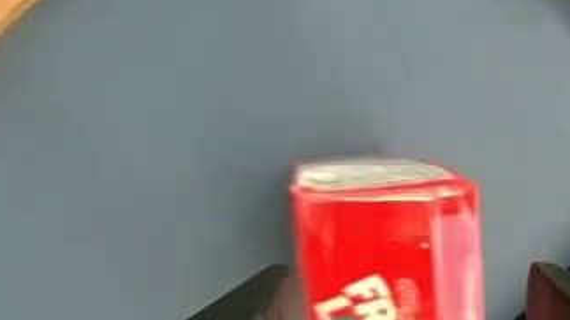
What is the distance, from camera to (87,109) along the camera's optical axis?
0.246 m

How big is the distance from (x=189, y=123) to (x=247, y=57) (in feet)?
0.120

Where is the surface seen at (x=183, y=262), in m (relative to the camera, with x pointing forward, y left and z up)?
(0.249, 0.042, -0.044)

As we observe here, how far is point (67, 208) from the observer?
0.811ft

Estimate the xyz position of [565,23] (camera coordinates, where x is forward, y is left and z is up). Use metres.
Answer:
(0.248, -0.127, 0.062)

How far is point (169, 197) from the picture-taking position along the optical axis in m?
0.248

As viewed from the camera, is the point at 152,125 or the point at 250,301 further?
the point at 152,125

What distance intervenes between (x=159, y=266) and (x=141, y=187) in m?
0.034

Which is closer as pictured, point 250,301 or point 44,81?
point 250,301

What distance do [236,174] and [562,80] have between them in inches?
5.99

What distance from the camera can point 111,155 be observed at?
247 millimetres

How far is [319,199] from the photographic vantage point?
0.393 ft

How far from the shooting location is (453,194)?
0.121 meters

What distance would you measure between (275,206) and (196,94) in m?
0.057

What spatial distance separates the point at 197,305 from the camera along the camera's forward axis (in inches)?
9.84

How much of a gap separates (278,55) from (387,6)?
5.1 centimetres

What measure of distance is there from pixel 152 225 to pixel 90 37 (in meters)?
0.079

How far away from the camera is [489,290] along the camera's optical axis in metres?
0.252

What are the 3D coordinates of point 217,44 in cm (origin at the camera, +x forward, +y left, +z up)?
(24.6, 2.7, 4.7)

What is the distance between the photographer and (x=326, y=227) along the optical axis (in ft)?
0.391
